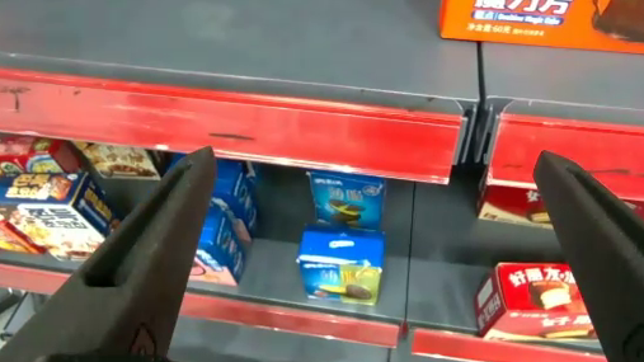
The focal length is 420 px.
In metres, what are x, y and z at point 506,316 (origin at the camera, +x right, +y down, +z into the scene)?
(0.201, 0.149, 0.450)

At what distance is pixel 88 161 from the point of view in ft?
2.201

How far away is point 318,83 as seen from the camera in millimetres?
226

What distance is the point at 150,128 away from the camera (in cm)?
25.0

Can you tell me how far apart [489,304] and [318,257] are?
0.210 m

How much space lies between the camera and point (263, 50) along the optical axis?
0.245 meters

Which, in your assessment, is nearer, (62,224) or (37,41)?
(37,41)

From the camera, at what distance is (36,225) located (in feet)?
1.757

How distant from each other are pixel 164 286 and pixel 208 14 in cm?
22.1

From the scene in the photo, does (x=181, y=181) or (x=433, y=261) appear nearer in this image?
(x=181, y=181)

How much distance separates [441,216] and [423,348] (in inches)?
7.27

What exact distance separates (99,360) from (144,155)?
0.609 metres

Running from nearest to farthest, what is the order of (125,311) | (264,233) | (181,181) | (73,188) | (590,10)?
(125,311)
(181,181)
(590,10)
(73,188)
(264,233)

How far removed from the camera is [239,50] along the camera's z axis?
247mm

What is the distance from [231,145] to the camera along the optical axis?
0.246m

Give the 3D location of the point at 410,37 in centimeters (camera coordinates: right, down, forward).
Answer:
(5.2, -8.5, 24.4)

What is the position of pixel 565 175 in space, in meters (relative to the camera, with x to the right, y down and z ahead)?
(0.063, -0.001, 0.104)

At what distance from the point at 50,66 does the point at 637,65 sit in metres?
0.329

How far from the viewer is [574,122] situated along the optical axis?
20.4 centimetres

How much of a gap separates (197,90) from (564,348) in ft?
1.714

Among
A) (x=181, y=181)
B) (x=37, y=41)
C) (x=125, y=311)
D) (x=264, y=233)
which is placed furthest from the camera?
(x=264, y=233)

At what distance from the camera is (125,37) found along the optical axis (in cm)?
25.8

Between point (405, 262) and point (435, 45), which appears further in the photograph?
point (405, 262)
